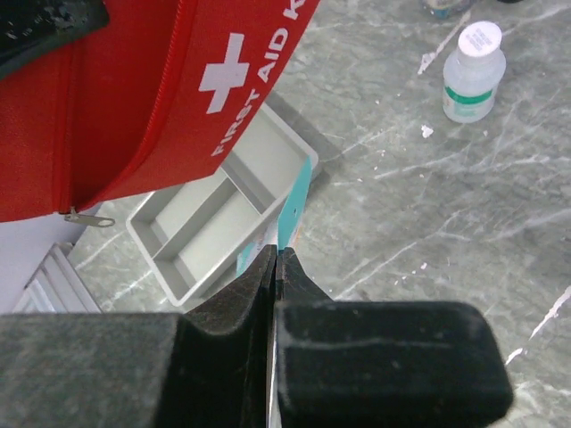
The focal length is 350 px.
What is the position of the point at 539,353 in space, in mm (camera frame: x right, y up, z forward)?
(205, -118, 288)

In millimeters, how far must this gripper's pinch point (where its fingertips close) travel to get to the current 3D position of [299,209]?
29

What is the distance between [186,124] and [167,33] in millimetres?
36

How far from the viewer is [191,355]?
0.032m

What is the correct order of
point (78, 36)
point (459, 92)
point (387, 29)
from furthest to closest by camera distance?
point (387, 29)
point (459, 92)
point (78, 36)

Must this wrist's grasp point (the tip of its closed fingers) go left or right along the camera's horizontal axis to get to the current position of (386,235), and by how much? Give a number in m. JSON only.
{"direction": "right", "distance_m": 0.098}

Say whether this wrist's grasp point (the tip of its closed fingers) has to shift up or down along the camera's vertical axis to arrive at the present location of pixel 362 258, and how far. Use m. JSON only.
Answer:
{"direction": "down", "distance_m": 0.031}

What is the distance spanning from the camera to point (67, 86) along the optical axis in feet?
0.437

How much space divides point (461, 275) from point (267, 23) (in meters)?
0.275

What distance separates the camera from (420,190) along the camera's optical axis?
348mm

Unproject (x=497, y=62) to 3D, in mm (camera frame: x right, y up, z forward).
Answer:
(158, 115, 267)

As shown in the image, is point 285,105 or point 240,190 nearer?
point 240,190

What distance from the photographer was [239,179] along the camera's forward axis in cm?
42.7

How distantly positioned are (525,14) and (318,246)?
306 millimetres

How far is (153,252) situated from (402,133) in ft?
1.067

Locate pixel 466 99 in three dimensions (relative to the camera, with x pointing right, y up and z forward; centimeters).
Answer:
(14.9, 9.6, 29.9)

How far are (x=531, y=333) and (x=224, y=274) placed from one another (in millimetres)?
311

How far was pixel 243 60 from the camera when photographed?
0.157 meters

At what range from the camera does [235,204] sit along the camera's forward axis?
1.412 ft

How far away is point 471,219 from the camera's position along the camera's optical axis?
325 millimetres

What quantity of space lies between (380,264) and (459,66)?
0.189m

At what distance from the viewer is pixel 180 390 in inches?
1.17

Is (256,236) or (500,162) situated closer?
(500,162)

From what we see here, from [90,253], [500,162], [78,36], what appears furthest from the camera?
[90,253]

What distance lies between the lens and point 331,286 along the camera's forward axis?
36.6 cm

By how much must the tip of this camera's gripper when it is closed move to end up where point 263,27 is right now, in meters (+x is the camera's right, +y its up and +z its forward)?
(-0.010, 0.098, 0.004)
